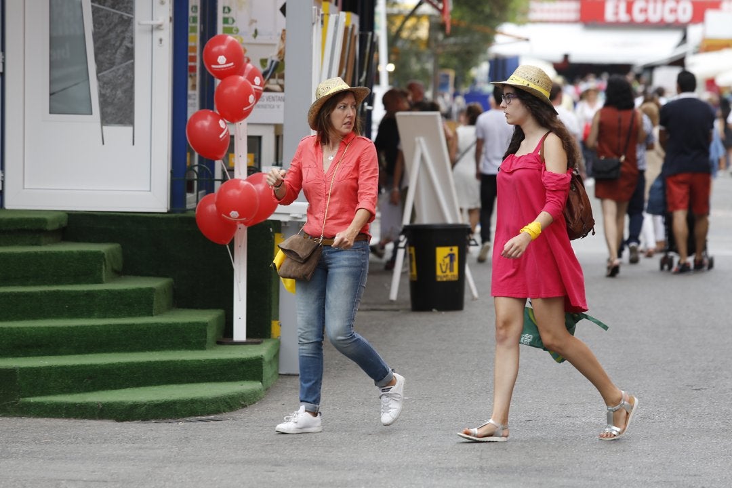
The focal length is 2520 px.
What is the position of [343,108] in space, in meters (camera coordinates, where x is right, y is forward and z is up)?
(-0.11, 12.72, 0.68)

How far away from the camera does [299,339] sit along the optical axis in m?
13.0

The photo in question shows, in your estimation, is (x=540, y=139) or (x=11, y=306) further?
(x=11, y=306)

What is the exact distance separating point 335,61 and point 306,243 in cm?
481

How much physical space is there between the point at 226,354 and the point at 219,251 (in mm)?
1403

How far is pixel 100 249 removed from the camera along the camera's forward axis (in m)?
15.5

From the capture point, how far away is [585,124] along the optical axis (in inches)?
1590

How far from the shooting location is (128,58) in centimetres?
1661

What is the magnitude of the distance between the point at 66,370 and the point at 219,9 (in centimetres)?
544

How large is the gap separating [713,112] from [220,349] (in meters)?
12.4

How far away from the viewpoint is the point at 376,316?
21.3 metres

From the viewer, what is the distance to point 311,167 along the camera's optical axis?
1281 centimetres

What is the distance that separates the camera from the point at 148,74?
16.5 m

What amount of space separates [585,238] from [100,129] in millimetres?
19738

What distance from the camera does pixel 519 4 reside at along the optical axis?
78250 mm

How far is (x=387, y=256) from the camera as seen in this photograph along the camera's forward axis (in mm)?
30969

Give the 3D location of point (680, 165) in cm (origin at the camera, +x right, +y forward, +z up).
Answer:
(322, 2581, 81)

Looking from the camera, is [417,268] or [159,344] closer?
[159,344]

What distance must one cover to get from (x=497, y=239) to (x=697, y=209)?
1389 cm

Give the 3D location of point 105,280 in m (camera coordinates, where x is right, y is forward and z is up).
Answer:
(-1.60, 15.48, -0.22)

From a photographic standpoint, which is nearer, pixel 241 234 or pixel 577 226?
pixel 577 226

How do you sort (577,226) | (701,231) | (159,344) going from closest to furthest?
(577,226) < (159,344) < (701,231)

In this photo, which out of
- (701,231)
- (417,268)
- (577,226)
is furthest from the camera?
(701,231)
